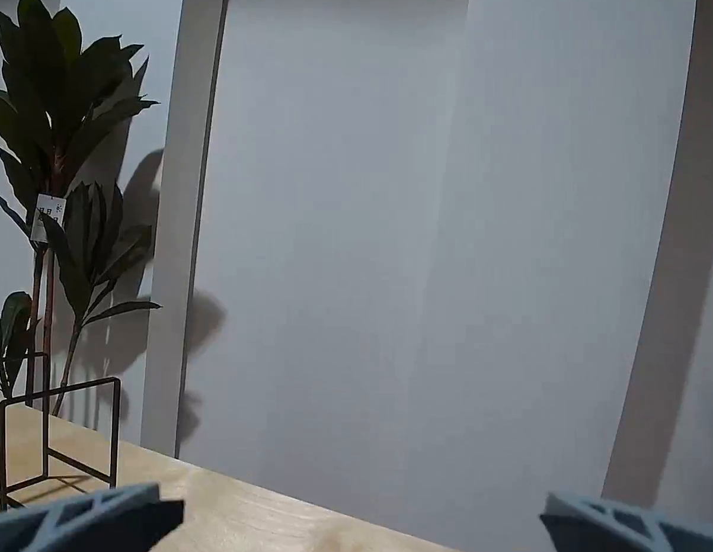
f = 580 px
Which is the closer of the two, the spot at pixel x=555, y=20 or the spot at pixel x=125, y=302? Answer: The spot at pixel x=555, y=20.
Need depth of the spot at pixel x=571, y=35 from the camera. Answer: 1.26 meters.
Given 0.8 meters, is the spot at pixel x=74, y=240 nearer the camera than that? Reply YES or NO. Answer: NO.
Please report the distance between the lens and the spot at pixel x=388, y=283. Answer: 1.61 meters.
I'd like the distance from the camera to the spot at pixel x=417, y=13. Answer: 1.57 meters.
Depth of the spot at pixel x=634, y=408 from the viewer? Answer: 1.40 meters.
